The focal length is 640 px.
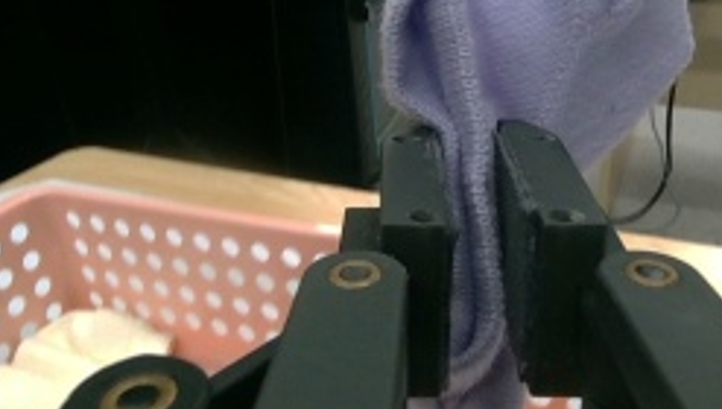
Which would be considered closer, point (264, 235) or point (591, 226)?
point (591, 226)

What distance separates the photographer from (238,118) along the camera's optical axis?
148.1cm

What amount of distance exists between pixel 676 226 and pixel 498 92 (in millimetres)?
1596

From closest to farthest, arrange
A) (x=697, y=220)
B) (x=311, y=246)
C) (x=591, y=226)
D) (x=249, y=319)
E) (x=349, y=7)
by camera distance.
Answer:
(x=591, y=226) → (x=311, y=246) → (x=249, y=319) → (x=349, y=7) → (x=697, y=220)

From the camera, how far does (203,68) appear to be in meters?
1.436

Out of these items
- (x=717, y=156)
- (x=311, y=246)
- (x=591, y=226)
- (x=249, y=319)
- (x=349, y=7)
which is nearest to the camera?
(x=591, y=226)

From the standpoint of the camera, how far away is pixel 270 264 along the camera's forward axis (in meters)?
0.277

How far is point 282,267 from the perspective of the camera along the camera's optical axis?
274mm

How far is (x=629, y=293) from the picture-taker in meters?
0.065

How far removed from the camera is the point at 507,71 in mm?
98

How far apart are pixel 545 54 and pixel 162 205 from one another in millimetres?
229

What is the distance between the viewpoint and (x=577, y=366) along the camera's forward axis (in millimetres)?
79

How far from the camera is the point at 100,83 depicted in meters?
1.425

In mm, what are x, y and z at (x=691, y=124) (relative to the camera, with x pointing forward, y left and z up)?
(1947, -1066, 256)

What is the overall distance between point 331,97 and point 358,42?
0.140 m

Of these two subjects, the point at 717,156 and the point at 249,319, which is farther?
the point at 717,156

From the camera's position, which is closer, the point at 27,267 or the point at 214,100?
the point at 27,267

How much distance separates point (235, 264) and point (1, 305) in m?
0.112

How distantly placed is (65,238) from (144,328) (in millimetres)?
59

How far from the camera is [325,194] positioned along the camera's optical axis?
48.0 centimetres

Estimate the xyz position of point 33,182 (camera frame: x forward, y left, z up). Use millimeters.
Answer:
(556, 272, 20)

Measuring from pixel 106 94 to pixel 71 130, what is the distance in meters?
0.108

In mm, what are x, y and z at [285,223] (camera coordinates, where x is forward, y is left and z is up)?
(267, 30, -7)
